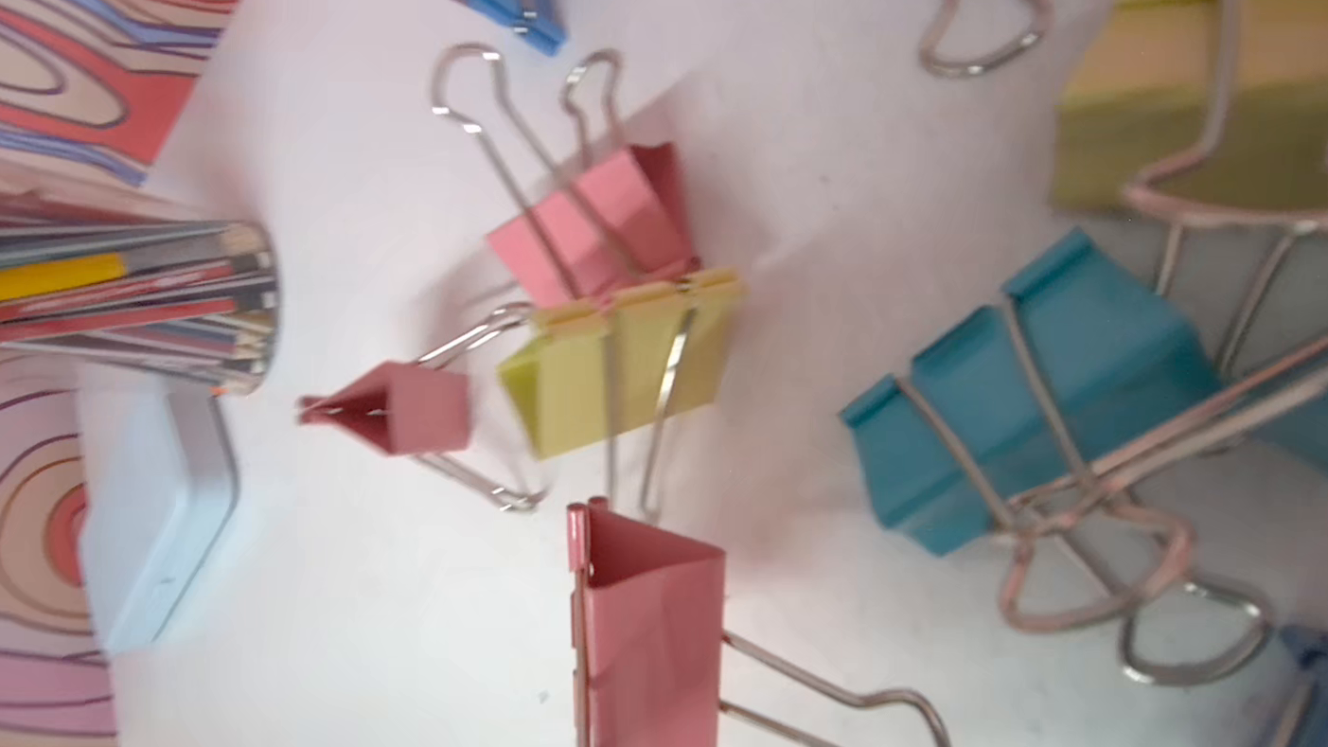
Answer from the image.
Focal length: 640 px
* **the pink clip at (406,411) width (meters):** 0.025
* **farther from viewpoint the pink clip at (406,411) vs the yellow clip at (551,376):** pink clip
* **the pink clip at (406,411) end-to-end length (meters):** 0.051
